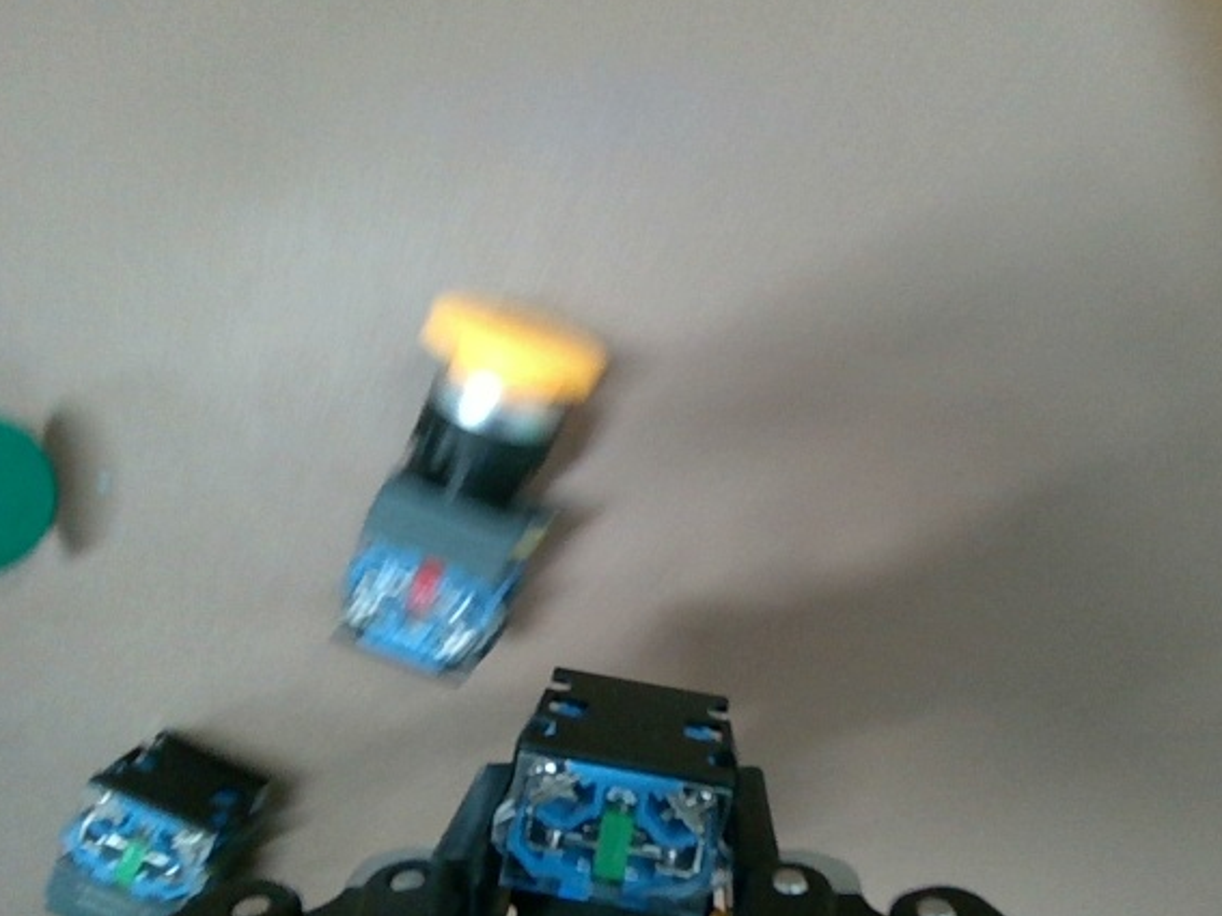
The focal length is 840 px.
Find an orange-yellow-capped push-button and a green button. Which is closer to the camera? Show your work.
Orange-yellow-capped push-button: pixel (542, 361), depth ~ 17.5 cm
Green button: pixel (20, 483), depth ~ 20.0 cm
Depths: 17.5 < 20.0
Closer: orange-yellow-capped push-button
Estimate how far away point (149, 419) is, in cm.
20.8
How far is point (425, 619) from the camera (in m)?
0.185
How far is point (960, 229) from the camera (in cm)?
19.2
